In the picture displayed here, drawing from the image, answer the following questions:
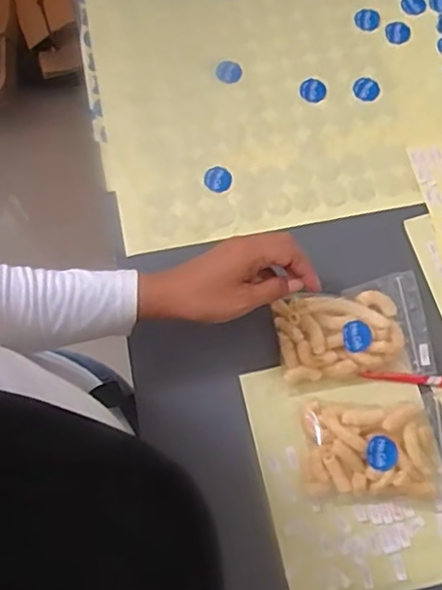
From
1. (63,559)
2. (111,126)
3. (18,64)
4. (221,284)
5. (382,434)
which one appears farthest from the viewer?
(18,64)

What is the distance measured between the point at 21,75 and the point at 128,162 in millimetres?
938

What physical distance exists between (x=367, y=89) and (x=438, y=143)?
9.6cm

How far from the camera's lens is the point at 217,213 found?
2.003 ft

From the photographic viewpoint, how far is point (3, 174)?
1667 mm

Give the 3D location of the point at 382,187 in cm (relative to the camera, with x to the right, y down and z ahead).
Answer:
(16.8, -11.3, 62.7)

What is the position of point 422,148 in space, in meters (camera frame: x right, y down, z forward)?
(0.212, -0.155, 0.633)

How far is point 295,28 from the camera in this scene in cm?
65.7

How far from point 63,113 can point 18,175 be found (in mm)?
290

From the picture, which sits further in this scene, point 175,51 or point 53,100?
point 53,100

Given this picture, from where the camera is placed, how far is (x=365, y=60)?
0.655m

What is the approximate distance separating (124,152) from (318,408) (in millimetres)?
323

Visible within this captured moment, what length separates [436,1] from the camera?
676mm

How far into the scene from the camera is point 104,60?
0.637 metres

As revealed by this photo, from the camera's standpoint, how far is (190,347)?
1.893 ft

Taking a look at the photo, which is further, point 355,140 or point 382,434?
point 355,140

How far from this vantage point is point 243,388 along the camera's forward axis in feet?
1.891

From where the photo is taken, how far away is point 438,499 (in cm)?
54.7

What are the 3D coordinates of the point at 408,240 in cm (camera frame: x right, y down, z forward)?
(19.0, -5.6, 61.7)

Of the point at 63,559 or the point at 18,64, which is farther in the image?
the point at 18,64

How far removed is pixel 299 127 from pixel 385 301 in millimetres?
209

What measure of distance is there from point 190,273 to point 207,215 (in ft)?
0.444

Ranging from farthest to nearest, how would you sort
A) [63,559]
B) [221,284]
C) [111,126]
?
[111,126] → [221,284] → [63,559]
